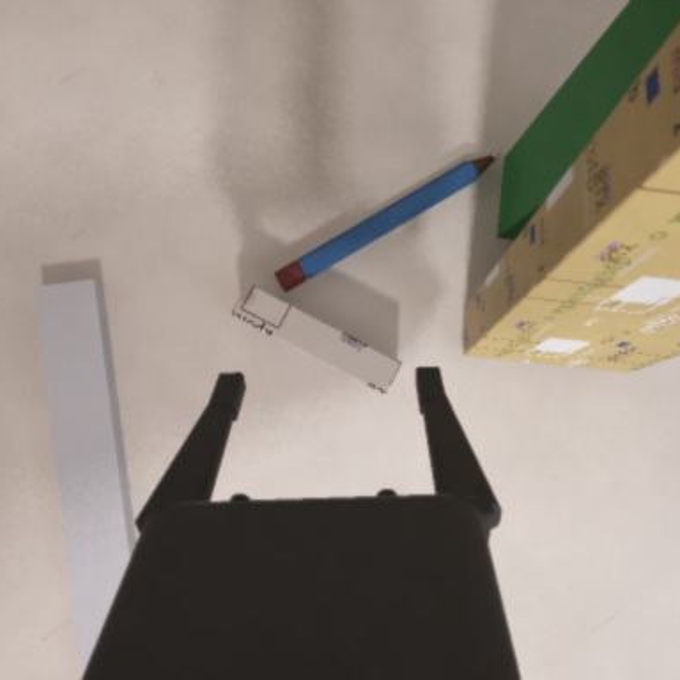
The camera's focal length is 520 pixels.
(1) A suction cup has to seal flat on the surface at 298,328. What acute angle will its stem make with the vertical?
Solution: 0 deg
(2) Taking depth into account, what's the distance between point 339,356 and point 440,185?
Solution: 3.5 inches
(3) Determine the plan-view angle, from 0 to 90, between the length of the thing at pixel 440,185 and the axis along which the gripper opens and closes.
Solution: 29 deg
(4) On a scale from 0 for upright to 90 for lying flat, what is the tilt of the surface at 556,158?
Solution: 0 deg
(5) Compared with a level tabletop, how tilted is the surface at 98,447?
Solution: 0 deg
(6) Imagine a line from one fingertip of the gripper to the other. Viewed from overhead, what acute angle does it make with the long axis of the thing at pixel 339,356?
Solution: 29 deg
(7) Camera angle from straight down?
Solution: 2 deg
